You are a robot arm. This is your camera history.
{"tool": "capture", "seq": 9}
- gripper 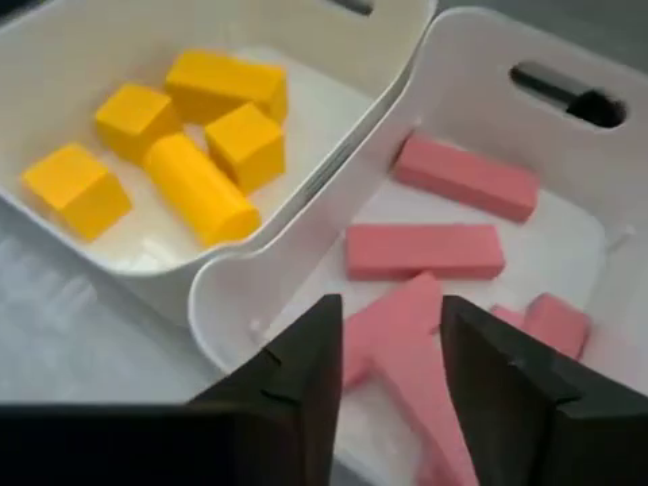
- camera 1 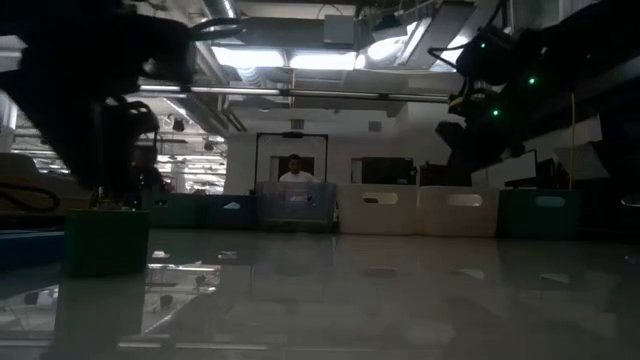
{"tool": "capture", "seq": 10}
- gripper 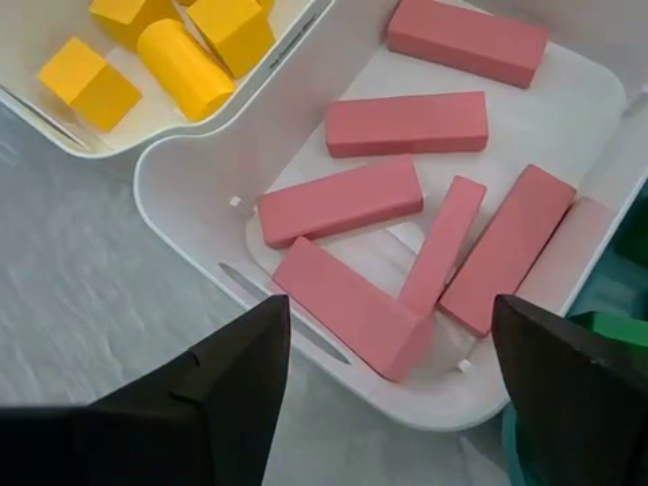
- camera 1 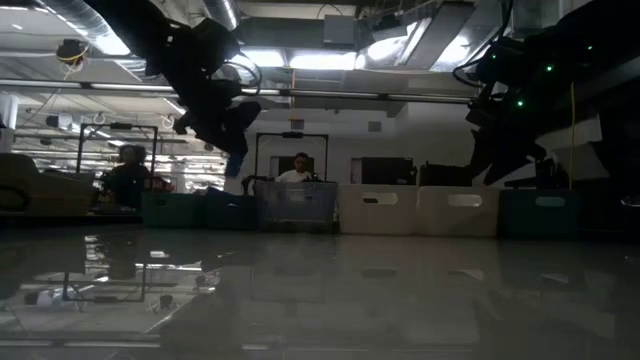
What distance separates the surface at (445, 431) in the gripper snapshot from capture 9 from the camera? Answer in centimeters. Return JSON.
{"value_cm": 17.0}
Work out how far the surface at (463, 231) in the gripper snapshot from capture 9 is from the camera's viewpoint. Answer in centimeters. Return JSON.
{"value_cm": 21.6}
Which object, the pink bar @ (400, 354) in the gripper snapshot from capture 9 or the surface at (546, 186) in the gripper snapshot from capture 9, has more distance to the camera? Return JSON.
{"value": "surface at (546, 186) in the gripper snapshot from capture 9"}
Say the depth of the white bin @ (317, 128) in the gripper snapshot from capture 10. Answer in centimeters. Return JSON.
{"value_cm": 23.1}
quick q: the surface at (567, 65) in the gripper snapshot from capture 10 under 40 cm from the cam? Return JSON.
{"value": true}
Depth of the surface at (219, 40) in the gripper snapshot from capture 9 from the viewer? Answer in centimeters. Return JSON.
{"value_cm": 28.6}
